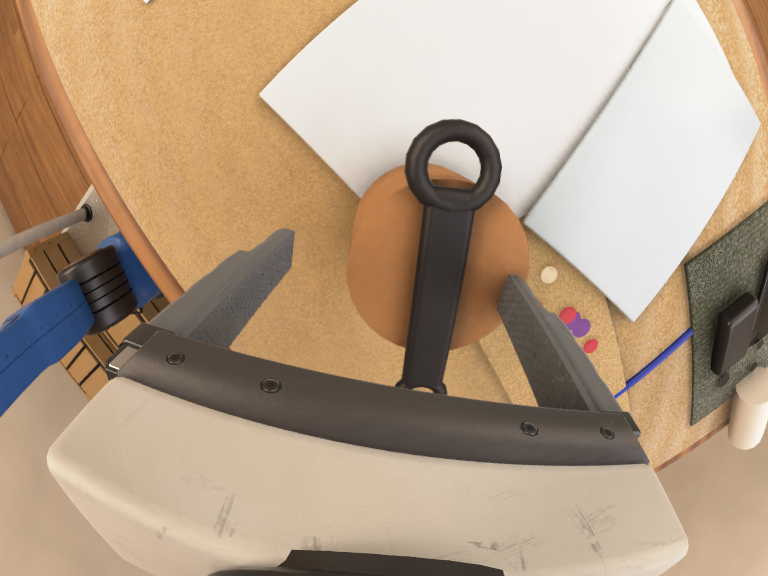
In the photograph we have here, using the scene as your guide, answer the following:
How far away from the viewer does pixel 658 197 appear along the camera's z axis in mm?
258

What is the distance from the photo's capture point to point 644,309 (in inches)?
12.57

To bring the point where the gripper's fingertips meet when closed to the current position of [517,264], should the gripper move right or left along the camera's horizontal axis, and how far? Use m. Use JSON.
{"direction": "right", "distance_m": 0.071}

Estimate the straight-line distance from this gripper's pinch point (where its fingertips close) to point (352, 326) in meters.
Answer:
0.151

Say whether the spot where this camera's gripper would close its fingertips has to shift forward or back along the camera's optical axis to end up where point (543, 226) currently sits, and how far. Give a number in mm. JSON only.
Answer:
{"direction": "forward", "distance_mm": 72}

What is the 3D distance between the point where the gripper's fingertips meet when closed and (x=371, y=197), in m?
0.052

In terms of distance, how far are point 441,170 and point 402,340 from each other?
0.113 meters

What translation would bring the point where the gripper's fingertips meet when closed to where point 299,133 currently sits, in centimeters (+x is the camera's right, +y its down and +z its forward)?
(-7.9, -11.6, 5.9)

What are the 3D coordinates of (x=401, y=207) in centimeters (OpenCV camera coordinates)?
(0.9, -4.3, 18.6)

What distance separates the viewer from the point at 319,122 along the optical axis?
0.262 m

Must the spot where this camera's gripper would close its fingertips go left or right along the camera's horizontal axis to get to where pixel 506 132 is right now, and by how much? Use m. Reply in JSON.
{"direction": "right", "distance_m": 0.091}

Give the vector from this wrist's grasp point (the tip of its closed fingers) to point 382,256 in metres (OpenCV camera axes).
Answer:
(-0.010, -0.007, -0.011)

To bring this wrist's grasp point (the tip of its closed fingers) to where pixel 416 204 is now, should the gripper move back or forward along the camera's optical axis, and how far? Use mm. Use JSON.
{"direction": "back", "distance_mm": 23}

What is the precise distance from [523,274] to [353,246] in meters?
0.104

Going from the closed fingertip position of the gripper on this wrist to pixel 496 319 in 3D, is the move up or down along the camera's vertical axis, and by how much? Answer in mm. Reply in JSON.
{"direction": "down", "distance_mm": 31}

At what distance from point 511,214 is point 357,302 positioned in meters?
0.103

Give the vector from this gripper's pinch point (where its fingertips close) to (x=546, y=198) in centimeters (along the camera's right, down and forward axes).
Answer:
(12.8, -6.5, 6.2)

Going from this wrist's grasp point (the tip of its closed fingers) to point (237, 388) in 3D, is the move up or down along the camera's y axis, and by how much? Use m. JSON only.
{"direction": "down", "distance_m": 0.032}

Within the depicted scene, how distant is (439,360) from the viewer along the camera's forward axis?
0.708ft

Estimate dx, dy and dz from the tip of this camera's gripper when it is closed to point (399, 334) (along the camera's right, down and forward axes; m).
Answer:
(0.001, 0.040, 0.012)
